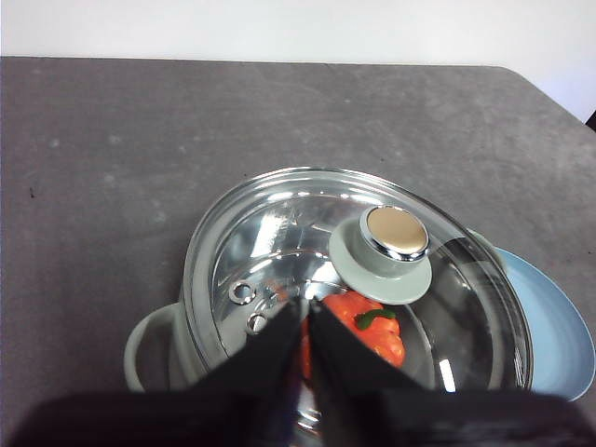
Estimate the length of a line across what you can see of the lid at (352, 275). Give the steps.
Real size ≈ 23.9 cm
Opposite edges: (186, 260), (513, 291)
Size in pixels = √((513 - 186)² + (291 - 260)²) = 328 px
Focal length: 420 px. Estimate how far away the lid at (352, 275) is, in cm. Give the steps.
Distance = focal length · real size / size in pixels = 420 · 23.9 / 328 = 30.6 cm
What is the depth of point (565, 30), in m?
1.050
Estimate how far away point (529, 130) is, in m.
0.861
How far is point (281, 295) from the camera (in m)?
0.326
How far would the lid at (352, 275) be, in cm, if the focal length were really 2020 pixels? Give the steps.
Distance = focal length · real size / size in pixels = 2020 · 23.9 / 328 = 147.2 cm
